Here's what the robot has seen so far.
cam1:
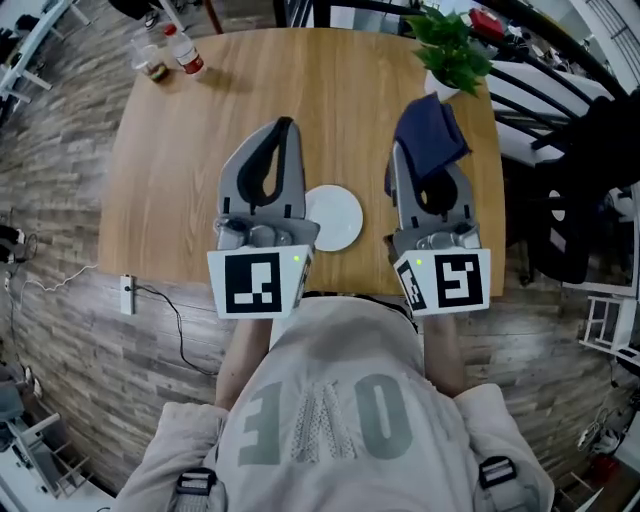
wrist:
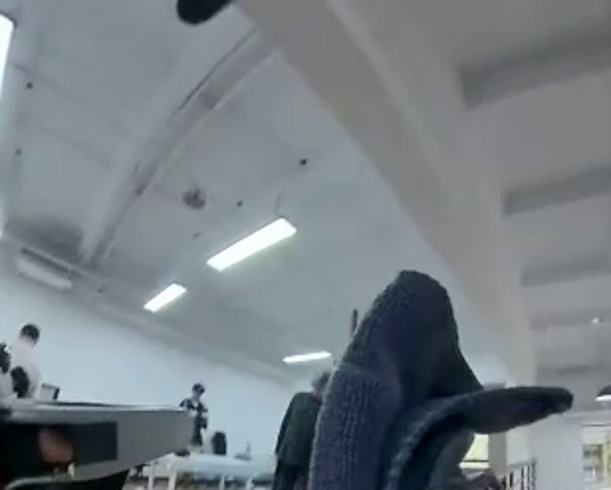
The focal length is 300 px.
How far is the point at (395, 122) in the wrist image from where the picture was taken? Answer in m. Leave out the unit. 1.05
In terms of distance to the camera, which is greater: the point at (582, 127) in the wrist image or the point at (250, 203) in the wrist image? point at (250, 203) in the wrist image
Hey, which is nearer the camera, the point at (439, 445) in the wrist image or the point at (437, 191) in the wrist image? point at (439, 445) in the wrist image
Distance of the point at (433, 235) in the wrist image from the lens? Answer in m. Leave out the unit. 1.42
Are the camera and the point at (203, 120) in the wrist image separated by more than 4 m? no
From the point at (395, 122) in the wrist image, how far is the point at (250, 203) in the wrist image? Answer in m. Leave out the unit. 2.74
